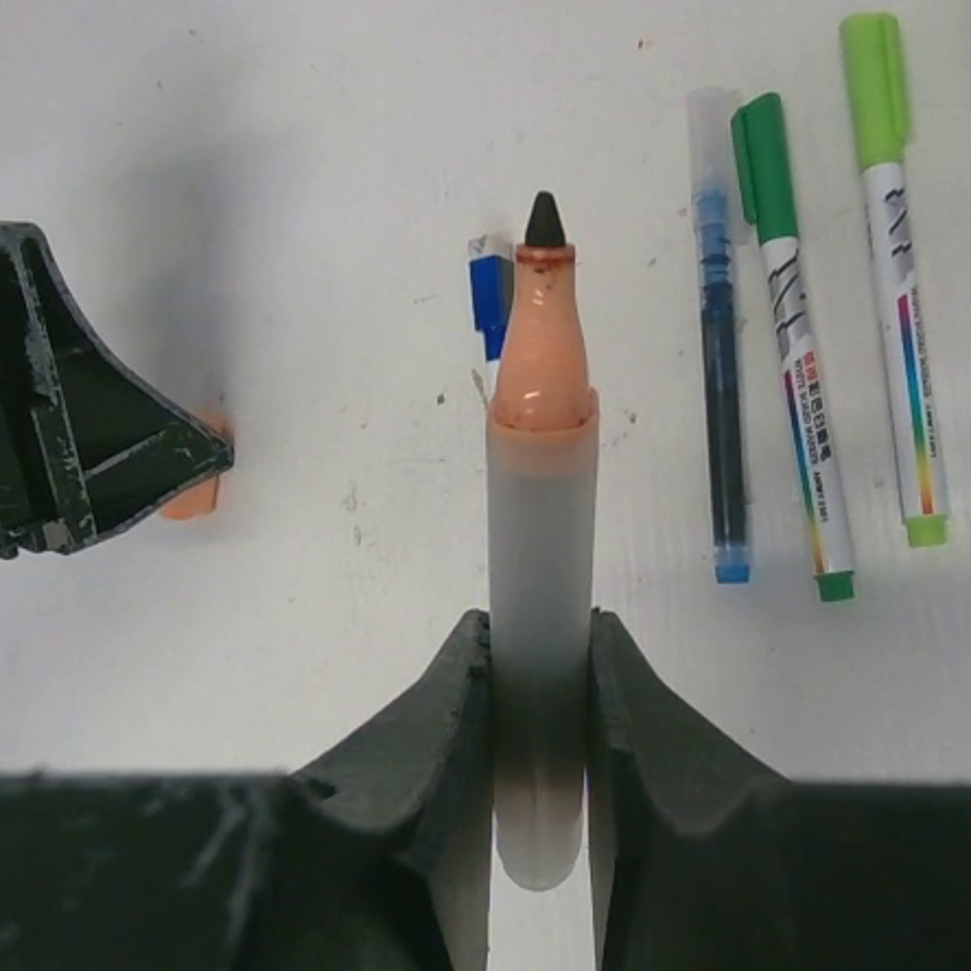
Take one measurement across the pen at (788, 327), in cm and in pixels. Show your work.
Physical span: about 13.8 cm
Opposite edges: (753, 101), (832, 600)
Span in pixels = sqrt((832 - 753)^2 + (600 - 101)^2) = 505 px
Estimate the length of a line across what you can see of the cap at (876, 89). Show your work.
Physical span: about 1.3 cm
Opposite edges: (850, 93), (904, 86)
Span in pixels = sqrt((904 - 850)^2 + (93 - 86)^2) = 54 px
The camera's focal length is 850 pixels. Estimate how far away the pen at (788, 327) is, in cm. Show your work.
Distance = focal length * physical span / span in pixels = 850 * 13.8 / 505 = 23.2 cm
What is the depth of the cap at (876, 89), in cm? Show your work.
Distance = focal length * physical span / span in pixels = 850 * 1.3 / 54 = 20.5 cm
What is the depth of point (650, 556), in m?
0.26
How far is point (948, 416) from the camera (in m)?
0.22
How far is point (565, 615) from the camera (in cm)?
11.6
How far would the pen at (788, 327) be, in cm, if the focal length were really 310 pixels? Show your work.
Distance = focal length * physical span / span in pixels = 310 * 13.8 / 505 = 8.5 cm
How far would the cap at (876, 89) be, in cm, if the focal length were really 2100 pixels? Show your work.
Distance = focal length * physical span / span in pixels = 2100 * 1.3 / 54 = 50.6 cm
